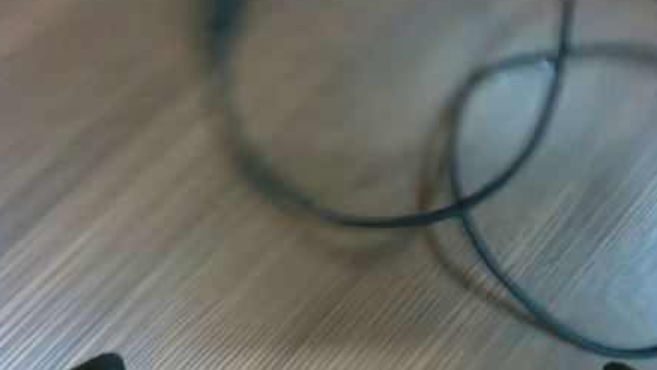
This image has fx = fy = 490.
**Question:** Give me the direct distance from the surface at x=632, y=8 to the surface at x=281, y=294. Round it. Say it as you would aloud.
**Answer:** nine inches

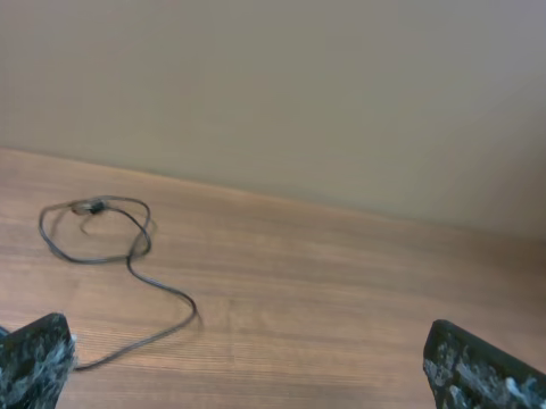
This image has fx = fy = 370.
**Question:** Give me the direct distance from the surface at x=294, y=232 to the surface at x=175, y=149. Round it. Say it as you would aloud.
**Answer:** ten inches

